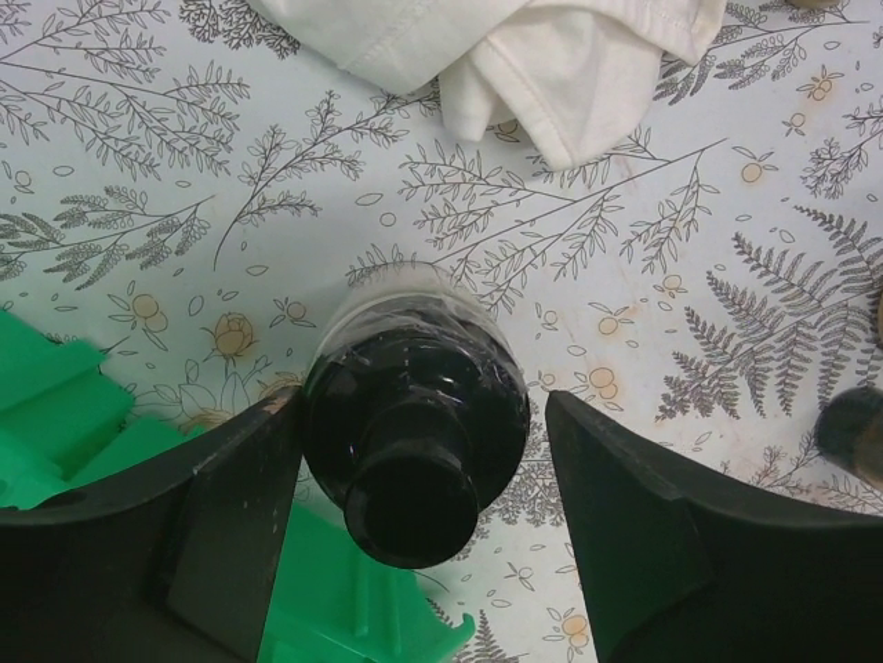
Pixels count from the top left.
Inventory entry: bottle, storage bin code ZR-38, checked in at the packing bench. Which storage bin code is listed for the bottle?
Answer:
ZR-38
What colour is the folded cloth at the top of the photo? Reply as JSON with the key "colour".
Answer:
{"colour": "white"}
How wide must the gripper open to fit around the black cap at pixel (414, 415)? Reply in plain English.
Answer:
Around 2.2 cm, I'd say.
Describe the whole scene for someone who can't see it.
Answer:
A gripper's two dark fingers are on either side of a bottle, seen from above, on a pale surface printed with leaves, ferns and small fruit. Some fabric lies at the top, and a plastic object is at the lower left. Parts of other items show at the right edge.
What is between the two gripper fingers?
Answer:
A bottle with a dark top
